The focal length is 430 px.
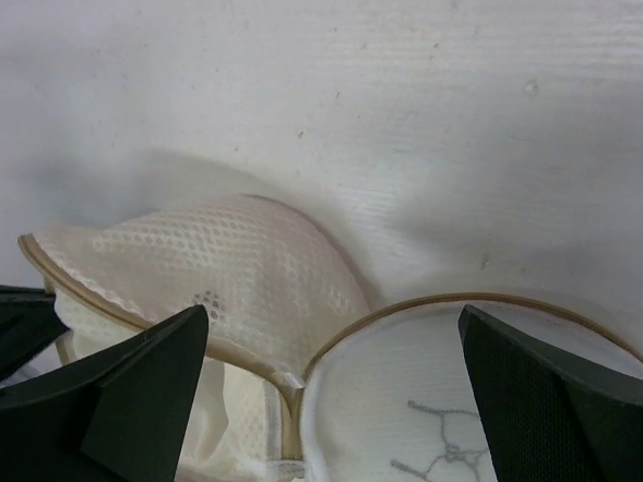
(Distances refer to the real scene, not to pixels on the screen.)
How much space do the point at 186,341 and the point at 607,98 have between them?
0.151m

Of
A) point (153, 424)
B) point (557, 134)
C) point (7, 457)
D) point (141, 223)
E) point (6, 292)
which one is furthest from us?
point (6, 292)

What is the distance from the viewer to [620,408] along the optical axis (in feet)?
0.214

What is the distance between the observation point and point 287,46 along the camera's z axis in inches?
7.69

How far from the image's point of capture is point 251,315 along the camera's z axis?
190 mm

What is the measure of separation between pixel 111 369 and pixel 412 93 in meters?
0.139

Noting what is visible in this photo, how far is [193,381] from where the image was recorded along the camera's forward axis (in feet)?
0.454

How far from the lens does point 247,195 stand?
0.235m

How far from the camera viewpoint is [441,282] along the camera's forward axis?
0.590ft

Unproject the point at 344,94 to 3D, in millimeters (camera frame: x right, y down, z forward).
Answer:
(10, -63, 185)

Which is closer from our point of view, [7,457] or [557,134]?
[7,457]

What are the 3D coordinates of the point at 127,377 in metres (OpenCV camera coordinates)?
(-0.043, 0.030, 0.095)

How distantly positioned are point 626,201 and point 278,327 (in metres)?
0.141

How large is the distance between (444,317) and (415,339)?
0.020 metres

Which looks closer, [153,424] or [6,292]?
[153,424]

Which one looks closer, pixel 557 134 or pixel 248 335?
pixel 557 134

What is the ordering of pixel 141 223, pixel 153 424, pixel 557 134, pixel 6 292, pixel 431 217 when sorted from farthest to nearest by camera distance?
pixel 6 292
pixel 141 223
pixel 431 217
pixel 557 134
pixel 153 424

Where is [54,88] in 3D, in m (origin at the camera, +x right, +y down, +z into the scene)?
(-0.199, -0.113, 0.325)

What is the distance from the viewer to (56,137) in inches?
13.48

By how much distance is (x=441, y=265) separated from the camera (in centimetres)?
17.8

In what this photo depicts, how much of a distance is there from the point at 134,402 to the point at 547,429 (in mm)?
92

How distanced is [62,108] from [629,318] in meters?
0.372

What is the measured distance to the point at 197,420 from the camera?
9.40 inches
